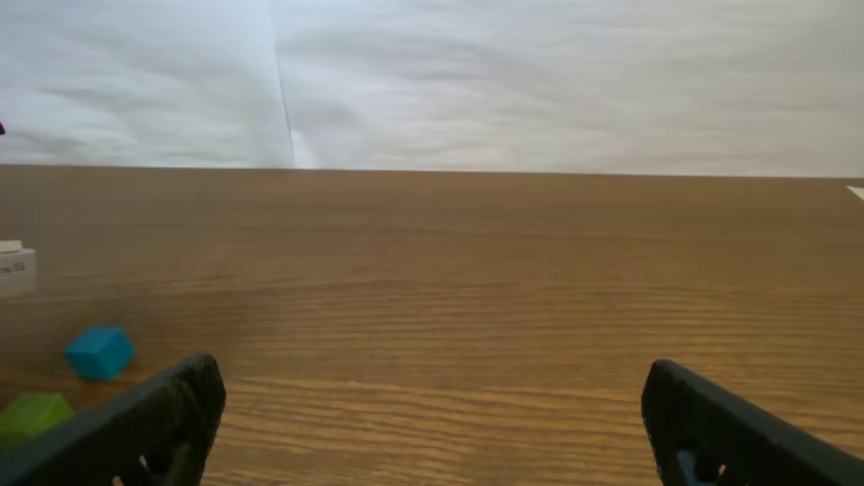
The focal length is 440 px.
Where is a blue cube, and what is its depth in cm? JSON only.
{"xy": [100, 351], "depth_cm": 31.2}
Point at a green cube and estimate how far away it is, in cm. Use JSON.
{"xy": [37, 411], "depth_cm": 26.4}
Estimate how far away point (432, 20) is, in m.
0.529
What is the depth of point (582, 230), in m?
0.496
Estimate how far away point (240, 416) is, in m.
0.295
